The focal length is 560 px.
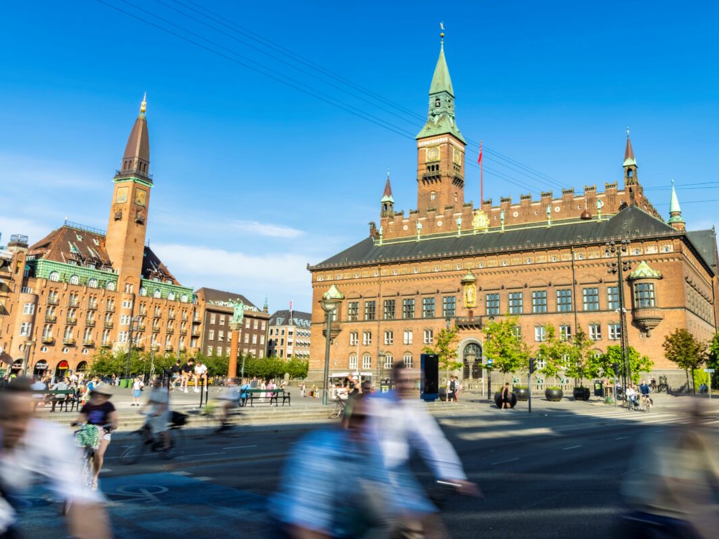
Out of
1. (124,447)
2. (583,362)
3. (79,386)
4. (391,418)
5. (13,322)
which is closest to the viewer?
(391,418)

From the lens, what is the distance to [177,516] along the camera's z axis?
25.8 ft

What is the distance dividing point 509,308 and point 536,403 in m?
24.0

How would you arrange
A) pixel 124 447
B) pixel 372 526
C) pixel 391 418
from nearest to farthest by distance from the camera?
pixel 372 526, pixel 391 418, pixel 124 447

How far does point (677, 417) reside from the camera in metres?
5.32

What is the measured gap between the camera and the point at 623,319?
36878 millimetres

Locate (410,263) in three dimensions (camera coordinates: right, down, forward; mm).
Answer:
(6349, -801, 70432)

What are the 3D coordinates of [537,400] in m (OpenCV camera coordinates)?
(13.89, 10.22, 43.68)

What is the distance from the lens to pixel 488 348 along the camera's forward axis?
4492 cm

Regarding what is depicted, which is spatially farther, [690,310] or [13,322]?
[13,322]

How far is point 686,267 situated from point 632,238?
5915mm

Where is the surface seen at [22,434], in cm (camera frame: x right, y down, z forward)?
(-244, 119, 414)

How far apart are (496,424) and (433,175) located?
56.1 metres

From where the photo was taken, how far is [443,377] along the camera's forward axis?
64788mm

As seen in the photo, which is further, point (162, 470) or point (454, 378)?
point (454, 378)

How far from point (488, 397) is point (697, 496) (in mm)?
43159

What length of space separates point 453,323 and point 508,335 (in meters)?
19.5

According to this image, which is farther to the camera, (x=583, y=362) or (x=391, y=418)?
(x=583, y=362)

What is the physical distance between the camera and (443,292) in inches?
2659

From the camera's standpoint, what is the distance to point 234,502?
28.5 ft

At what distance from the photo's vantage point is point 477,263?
216 feet

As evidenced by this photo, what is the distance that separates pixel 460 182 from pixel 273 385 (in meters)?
39.3

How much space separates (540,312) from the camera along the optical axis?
60.4 meters
